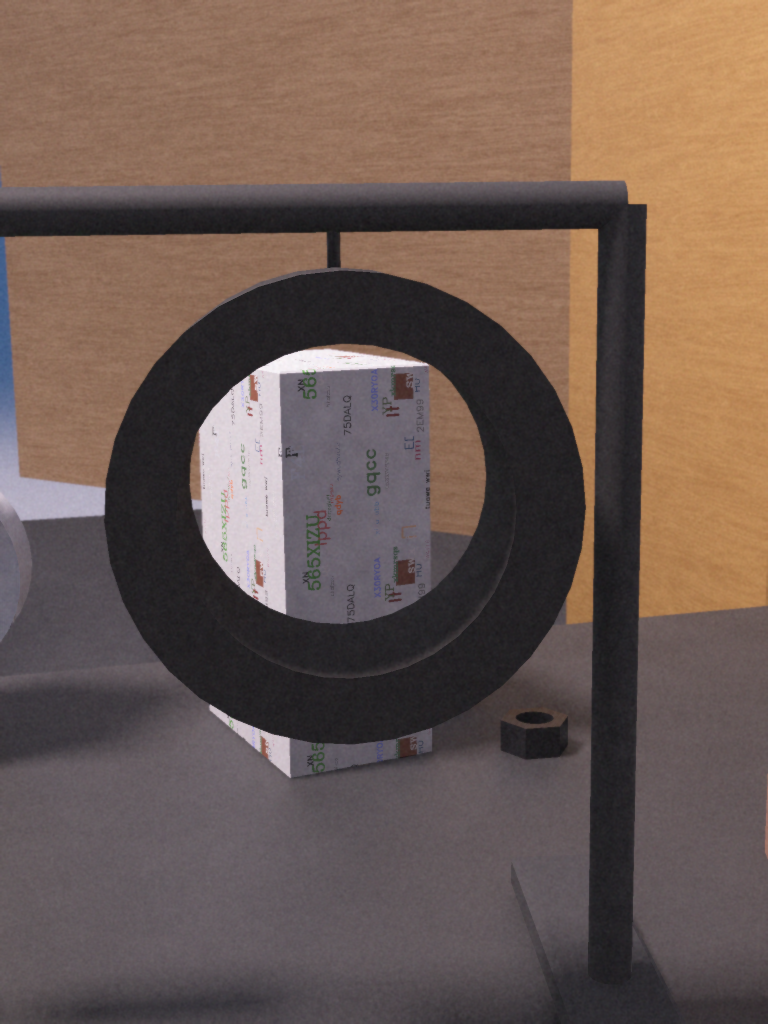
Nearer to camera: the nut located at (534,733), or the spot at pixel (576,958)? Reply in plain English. Looks like the spot at pixel (576,958).
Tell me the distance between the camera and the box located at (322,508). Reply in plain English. Somewhere near 56.1 cm.
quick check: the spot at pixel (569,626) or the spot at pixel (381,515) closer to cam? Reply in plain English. Going with the spot at pixel (381,515).
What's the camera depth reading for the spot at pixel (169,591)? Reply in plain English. 31.8 cm from the camera.
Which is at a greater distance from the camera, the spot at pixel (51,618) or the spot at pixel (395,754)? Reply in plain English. The spot at pixel (51,618) is more distant.
